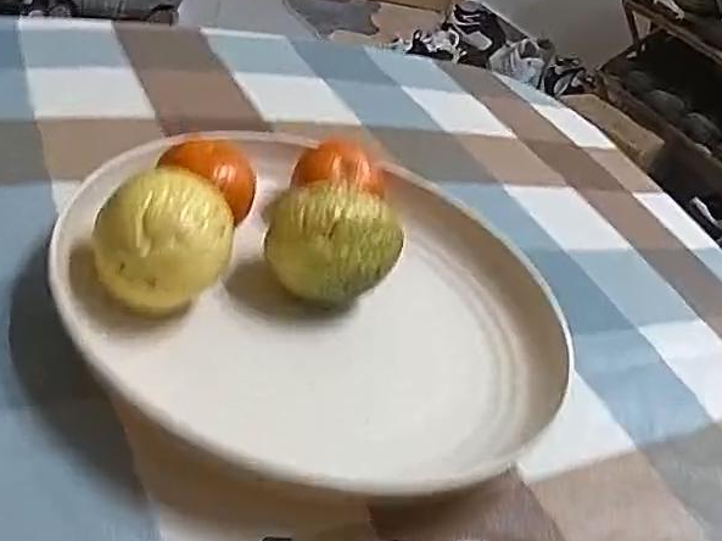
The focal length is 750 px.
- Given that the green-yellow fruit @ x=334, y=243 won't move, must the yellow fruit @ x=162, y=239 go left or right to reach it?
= right
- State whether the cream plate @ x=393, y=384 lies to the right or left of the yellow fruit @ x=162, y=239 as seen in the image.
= right
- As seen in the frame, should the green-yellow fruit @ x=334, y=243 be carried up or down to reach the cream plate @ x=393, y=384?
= down
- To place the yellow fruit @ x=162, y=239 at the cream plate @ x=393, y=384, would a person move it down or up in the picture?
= down
